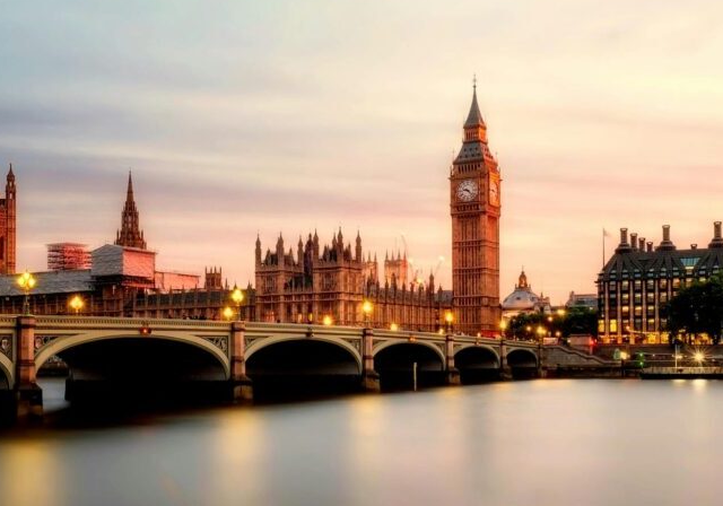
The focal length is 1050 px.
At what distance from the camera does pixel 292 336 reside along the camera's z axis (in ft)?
218

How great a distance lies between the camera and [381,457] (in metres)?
37.5

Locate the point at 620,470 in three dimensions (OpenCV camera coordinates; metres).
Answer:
(8.65, 7.26, 34.93)

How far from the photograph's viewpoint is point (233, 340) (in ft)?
203

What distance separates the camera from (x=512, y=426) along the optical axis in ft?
168

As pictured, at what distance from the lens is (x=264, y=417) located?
52955 millimetres

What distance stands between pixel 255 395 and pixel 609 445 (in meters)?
34.8

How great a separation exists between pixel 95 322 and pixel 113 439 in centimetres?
887

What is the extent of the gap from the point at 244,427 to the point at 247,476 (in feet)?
50.3

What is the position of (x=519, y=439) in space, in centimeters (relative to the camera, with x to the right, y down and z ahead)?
(675, 802, 4487)

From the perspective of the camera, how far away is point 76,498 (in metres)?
27.6

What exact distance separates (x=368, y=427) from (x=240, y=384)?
15.2 meters

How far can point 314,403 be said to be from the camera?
209 ft

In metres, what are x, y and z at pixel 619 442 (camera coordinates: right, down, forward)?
(10.73, 7.88, 43.55)

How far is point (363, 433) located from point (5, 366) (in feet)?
51.7

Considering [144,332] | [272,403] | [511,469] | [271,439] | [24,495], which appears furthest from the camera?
[272,403]

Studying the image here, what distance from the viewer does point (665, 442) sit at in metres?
43.4

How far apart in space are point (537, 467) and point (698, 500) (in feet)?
28.0

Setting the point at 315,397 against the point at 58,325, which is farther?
the point at 315,397

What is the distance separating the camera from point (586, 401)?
6938 centimetres

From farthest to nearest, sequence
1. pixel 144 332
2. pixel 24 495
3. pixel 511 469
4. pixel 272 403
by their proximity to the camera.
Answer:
pixel 272 403 → pixel 144 332 → pixel 511 469 → pixel 24 495

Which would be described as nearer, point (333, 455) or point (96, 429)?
point (333, 455)
